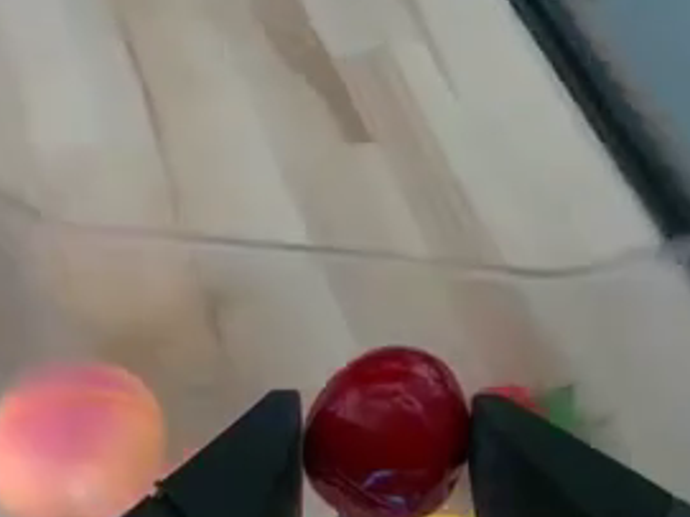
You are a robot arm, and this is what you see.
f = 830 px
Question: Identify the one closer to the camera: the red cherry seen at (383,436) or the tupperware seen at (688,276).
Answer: the red cherry

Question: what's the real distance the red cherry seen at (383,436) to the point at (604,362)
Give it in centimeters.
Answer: approx. 23.5 centimeters

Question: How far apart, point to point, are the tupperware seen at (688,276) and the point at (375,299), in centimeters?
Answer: approx. 13.1 centimeters

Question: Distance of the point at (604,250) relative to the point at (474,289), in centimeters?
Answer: approx. 6.0 centimeters

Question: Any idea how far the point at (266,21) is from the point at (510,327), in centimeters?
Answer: approx. 17.7 centimeters

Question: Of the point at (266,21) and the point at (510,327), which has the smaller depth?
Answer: the point at (510,327)

